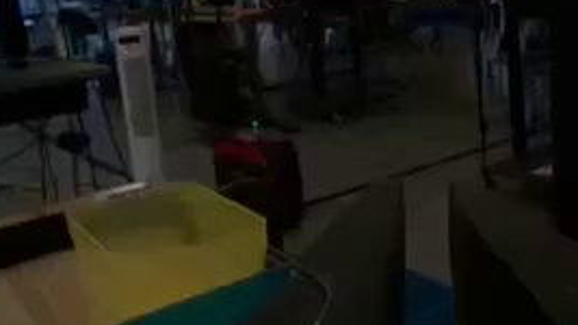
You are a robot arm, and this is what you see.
Between the spot at 375,100 and the spot at 340,42, what's the distance? (Unit: meters) approximately 0.48 m
The spot at 444,22 vs the spot at 245,308: is the first one nearer the camera? no
Depth reading at the spot at 377,76? (Unit: meters) approximately 4.96 m
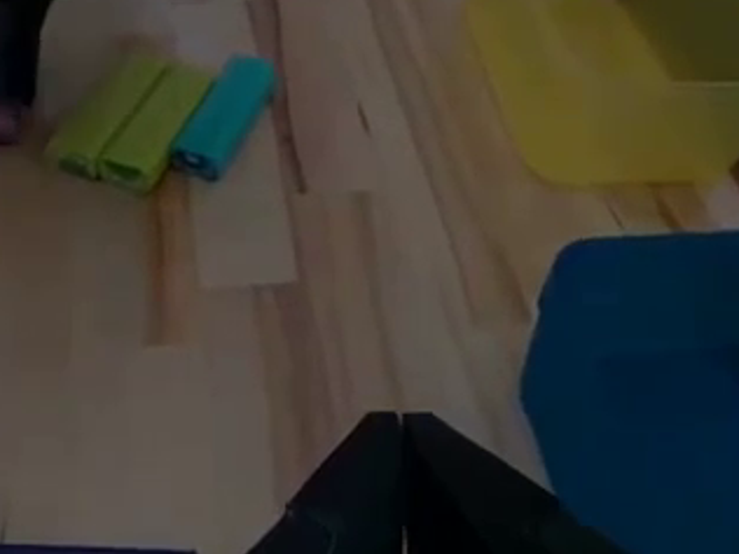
Between the spot at 620,482 and the spot at 230,38, what's the distance? (Unit: meters) approximately 0.30 m
The spot at 349,73 vs the spot at 620,482: is the first one nearer the camera? no
Depth reading at the spot at 160,260? (Unit: meters) approximately 0.32 m
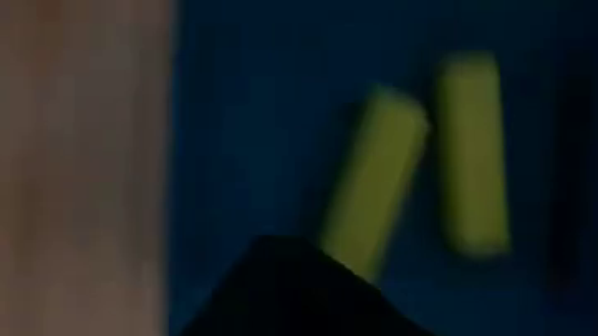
Between the spot at 416,302 and the spot at 267,159, what's the distance? (Unit: meters) approximately 0.09 m
The spot at 570,24 vs the spot at 588,219: is the first one nearer the camera? yes
Depth reading at the spot at 267,159? (Unit: meters) approximately 0.21 m
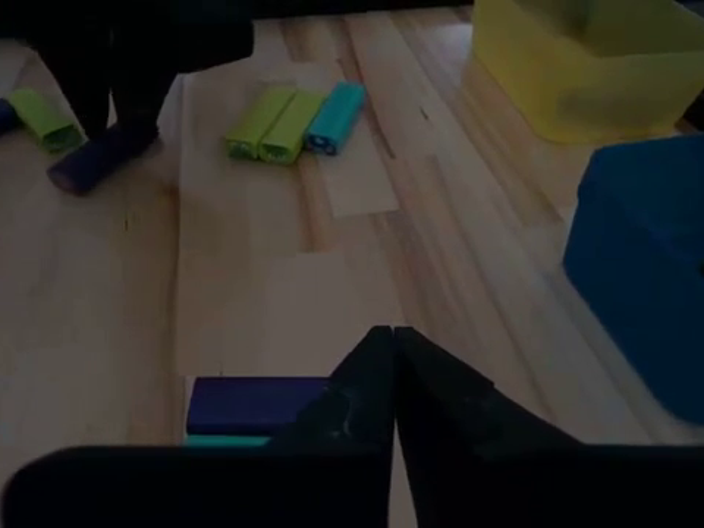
Between the spot at 665,355 and the spot at 110,148, what's the distance? (Unit: meters) approximately 0.33 m
The spot at 511,326 vs the spot at 110,148: is the first one nearer the camera? yes
Depth reading at the spot at 348,59? (Unit: meters) approximately 0.43 m
